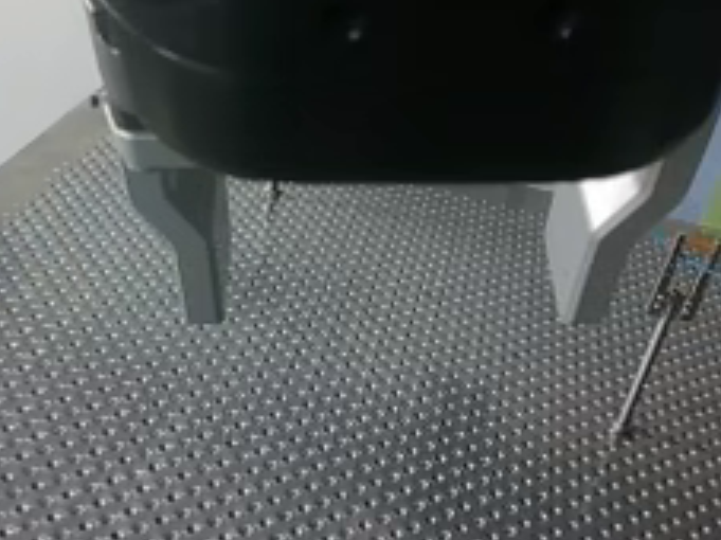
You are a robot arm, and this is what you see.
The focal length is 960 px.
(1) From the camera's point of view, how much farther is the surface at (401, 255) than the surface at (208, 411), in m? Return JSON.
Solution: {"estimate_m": 0.237}
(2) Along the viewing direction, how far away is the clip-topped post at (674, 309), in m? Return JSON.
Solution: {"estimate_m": 0.681}
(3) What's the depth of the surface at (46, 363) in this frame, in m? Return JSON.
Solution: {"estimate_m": 0.682}
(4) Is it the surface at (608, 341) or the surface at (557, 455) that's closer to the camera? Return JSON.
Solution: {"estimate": "surface at (557, 455)"}
